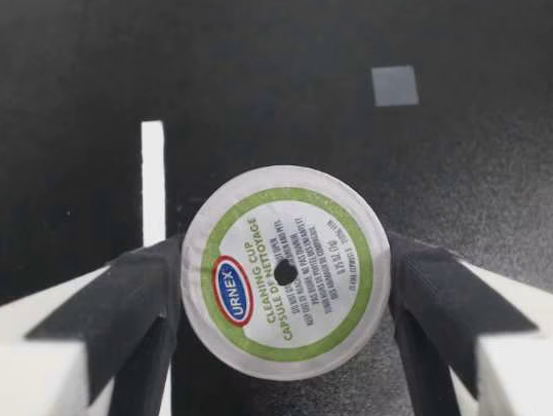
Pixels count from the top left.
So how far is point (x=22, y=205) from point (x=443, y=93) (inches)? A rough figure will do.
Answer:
7 inches
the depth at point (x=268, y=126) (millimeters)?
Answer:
288 millimeters
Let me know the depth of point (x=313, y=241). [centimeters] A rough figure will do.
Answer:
12 centimeters
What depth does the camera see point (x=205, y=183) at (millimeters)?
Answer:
280 millimeters
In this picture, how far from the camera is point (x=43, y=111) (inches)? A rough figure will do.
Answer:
11 inches
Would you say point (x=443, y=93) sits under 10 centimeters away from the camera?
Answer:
No
